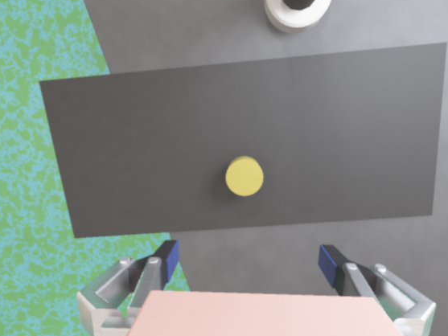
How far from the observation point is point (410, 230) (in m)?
0.359

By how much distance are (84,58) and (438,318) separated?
5.438 feet

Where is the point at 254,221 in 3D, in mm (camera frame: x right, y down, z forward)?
(54, 93, 374)

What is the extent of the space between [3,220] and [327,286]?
6.110ft

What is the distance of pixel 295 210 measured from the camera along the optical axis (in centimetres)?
36.6

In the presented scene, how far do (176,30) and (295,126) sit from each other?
22.9 cm

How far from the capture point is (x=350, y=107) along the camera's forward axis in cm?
33.5

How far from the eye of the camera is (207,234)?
0.387 meters

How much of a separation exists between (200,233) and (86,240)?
1.342 meters

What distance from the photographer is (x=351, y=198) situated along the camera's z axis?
35.5cm

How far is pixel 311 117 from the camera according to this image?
341 mm

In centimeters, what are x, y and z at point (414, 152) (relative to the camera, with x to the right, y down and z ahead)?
(30.3, -2.3, 33.7)

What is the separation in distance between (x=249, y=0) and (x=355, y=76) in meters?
0.191

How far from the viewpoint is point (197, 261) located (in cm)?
39.6

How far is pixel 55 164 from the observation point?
4.408ft

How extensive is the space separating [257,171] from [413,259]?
12.79 inches

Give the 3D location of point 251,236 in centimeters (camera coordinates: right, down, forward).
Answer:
(4.9, 12.1, 38.2)

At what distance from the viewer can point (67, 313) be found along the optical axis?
4.928 feet
